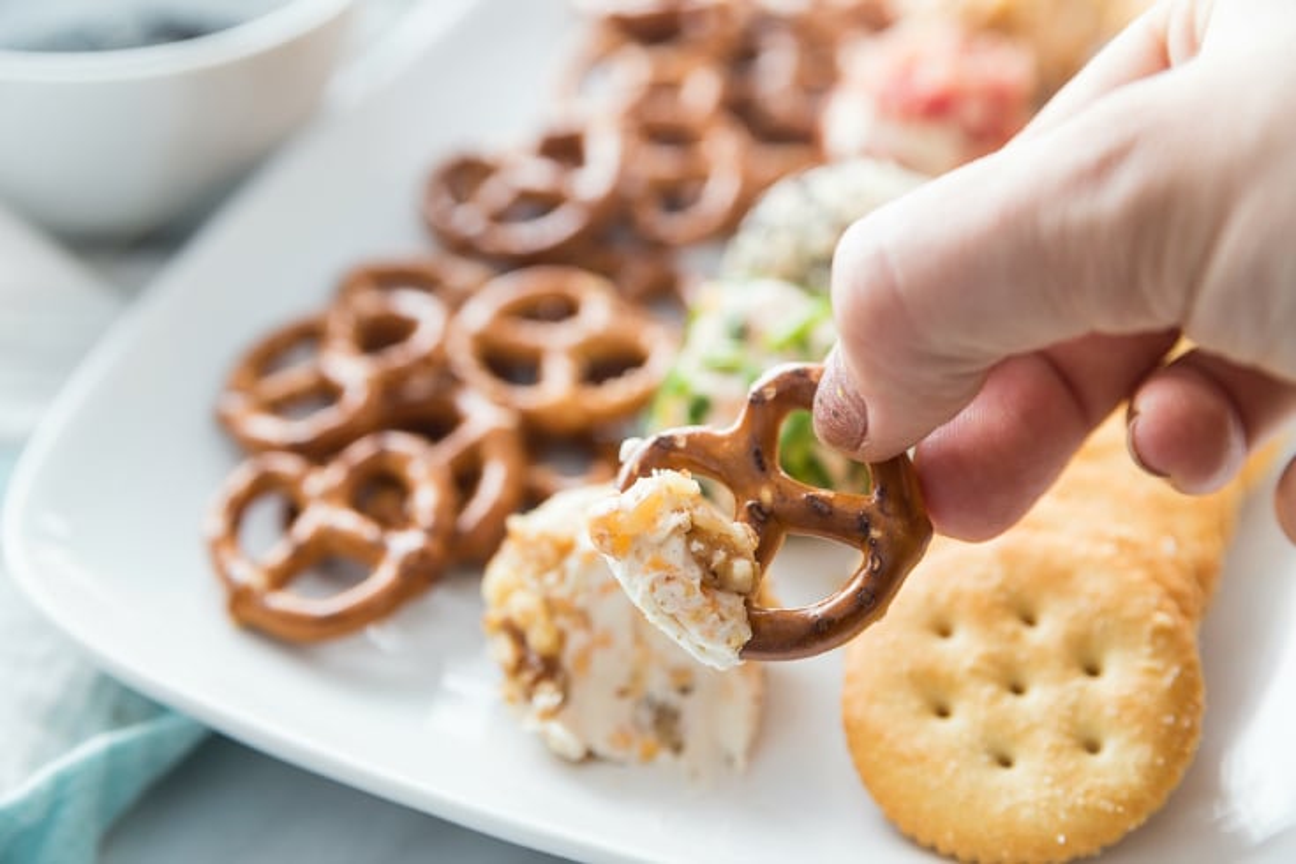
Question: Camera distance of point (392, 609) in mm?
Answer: 367 mm.

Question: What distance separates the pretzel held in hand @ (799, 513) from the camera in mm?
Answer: 284 mm.

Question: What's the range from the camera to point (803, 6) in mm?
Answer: 507 mm.

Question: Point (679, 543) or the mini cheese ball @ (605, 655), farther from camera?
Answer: The mini cheese ball @ (605, 655).

